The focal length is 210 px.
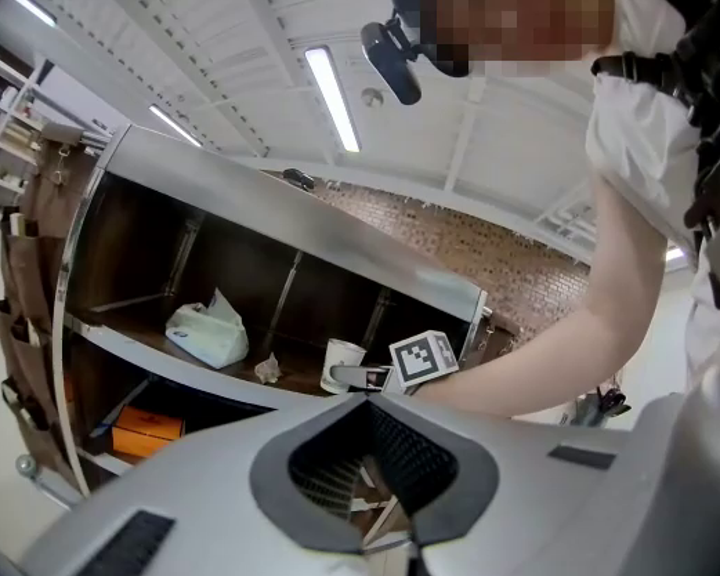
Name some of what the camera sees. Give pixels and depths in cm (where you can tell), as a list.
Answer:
- crumpled white bag (207, 334): 30.7 cm
- orange box (144, 428)

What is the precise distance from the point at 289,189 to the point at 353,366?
0.926ft

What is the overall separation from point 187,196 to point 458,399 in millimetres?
437

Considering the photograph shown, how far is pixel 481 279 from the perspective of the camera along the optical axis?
6.853 ft

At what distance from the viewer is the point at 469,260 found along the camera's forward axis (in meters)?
2.138

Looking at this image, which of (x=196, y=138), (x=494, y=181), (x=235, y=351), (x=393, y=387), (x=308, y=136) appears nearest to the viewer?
(x=393, y=387)

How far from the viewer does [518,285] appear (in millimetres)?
1997

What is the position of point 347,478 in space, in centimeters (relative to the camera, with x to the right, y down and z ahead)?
(-0.5, 9.6, 8.3)

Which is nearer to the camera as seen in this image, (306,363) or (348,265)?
(348,265)

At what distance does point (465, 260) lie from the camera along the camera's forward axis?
7.044ft

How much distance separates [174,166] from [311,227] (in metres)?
0.205

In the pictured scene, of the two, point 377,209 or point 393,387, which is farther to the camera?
point 377,209

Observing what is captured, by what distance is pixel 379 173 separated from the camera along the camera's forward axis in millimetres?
2409

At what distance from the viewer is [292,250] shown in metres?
0.647

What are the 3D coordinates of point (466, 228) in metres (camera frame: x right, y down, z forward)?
(1.199, -0.671, 2.184)

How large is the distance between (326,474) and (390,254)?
291 mm

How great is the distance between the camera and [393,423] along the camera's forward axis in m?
0.088

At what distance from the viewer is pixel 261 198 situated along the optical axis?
24.2 centimetres
